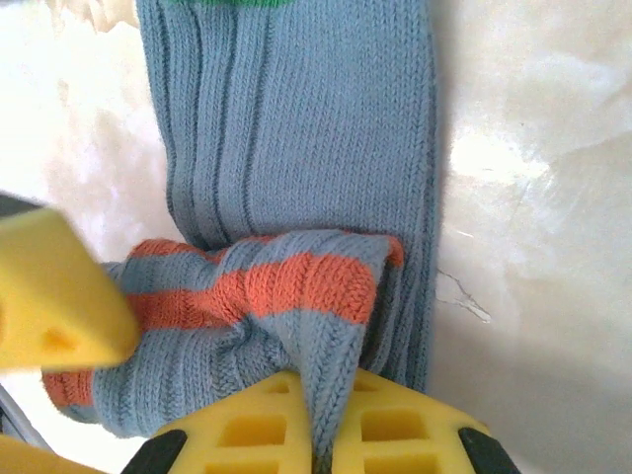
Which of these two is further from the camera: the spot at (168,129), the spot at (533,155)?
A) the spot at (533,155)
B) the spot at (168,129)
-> B) the spot at (168,129)
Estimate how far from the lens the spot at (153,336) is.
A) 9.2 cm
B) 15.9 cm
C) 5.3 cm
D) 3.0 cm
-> A) 9.2 cm
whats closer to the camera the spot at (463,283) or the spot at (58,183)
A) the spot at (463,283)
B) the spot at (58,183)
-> A) the spot at (463,283)
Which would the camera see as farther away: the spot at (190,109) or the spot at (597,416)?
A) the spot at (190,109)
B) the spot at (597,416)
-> A) the spot at (190,109)
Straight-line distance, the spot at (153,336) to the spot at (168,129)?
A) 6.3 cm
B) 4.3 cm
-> A) 6.3 cm
